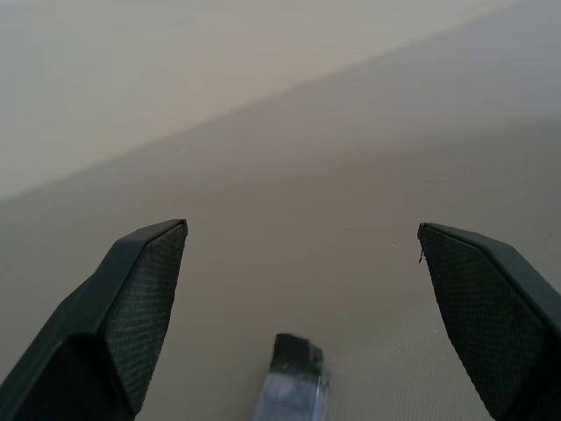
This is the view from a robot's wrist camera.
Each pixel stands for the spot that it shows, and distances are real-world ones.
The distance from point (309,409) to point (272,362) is 1.9 centimeters.
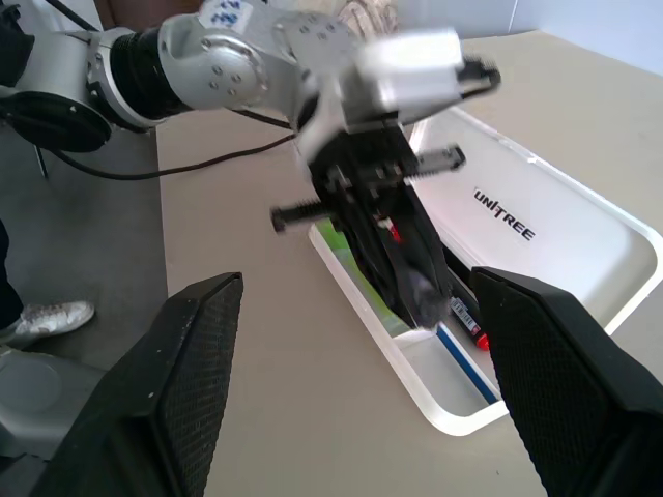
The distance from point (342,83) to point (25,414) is 36.2 centimeters.
